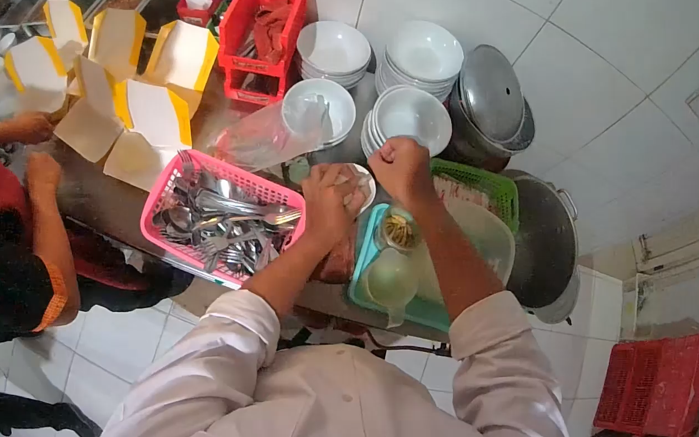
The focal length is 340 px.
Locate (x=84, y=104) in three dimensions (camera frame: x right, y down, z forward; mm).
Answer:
(-616, -264, 596)

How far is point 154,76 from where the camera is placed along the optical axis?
666 mm

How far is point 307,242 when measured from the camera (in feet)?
1.708

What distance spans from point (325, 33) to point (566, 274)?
967mm

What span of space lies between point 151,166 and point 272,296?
470 mm

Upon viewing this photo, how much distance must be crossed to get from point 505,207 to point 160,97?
2.606ft

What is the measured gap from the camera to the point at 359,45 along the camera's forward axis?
0.738 m

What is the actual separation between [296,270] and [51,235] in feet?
1.388

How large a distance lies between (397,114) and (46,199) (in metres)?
0.711

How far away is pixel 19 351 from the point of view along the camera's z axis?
3.209 ft

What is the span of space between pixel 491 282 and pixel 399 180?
0.609 feet

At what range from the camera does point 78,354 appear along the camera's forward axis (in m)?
1.118

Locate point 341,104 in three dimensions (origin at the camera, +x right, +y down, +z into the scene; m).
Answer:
(-0.012, -0.245, 0.717)

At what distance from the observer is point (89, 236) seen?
684mm

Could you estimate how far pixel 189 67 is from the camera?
65.6 cm

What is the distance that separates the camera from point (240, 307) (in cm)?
39.0

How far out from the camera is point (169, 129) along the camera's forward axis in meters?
0.599

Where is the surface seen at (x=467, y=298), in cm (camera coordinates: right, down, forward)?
(15.2, 10.2, 41.0)
